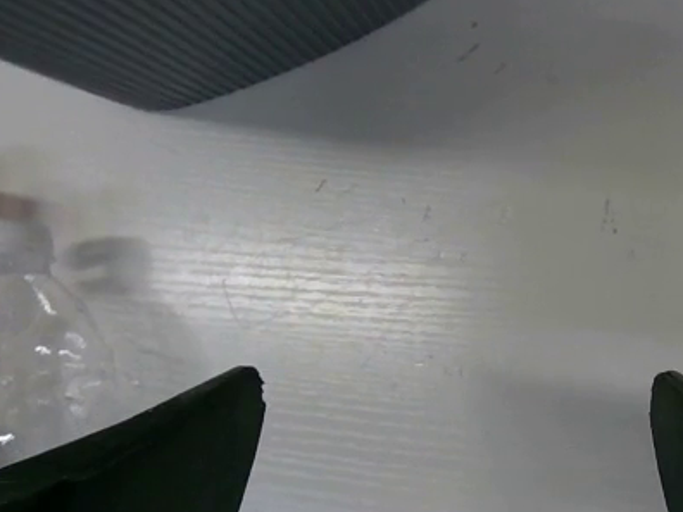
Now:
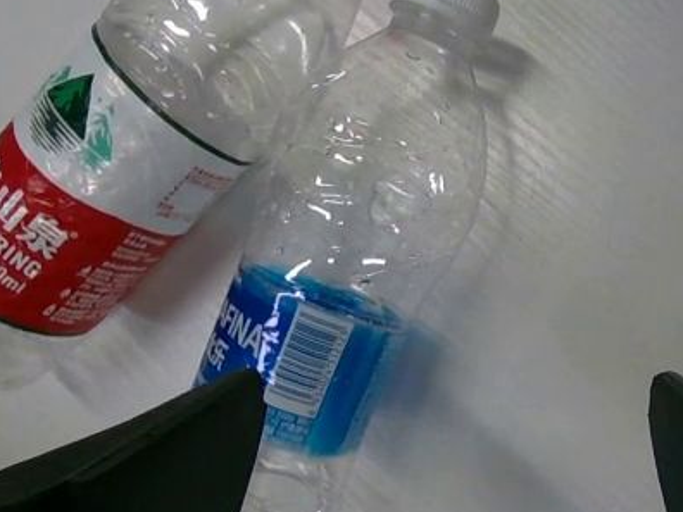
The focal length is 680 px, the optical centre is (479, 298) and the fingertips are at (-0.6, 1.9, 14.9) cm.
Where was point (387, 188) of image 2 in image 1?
[33, 380]
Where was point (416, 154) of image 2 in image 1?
[44, 347]
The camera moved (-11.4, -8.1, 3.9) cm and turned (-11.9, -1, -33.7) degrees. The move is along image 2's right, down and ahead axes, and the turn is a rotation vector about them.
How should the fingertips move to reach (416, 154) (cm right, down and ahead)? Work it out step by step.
Same point in image 1: (44, 347)
Lens distortion: small
With the camera's turn undone = (44, 347) rotated by (11.9, 1, 33.7) degrees = (129, -43)
Parallax in x = 129 - 416 = -287 px
Pixels from centre = 129 - 479 = -350 px
Depth = (focal length * move right - pixels from centre * move ahead) / parallax = (680 * (-11.4) - (-350) * 3.9) / (-287) = (-7752 - (-1365)) / (-287) = -6387 / (-287) = 22.3 cm
Right of the camera = (x - centre x) * depth / focal length = (416 - 479) * 22.3 / 680 = -2.1 cm
Down from the camera = (y - centre y) * depth / focal length = (154 - 298) * 22.3 / 680 = -4.7 cm
Offset = (right, down, depth) - fingertips = (-2.1, -4.7, 22.3) - (-0.6, 1.9, 14.9) = (-1.5, -6.6, 7.4) cm
Would closing now pinch that exact spot? no
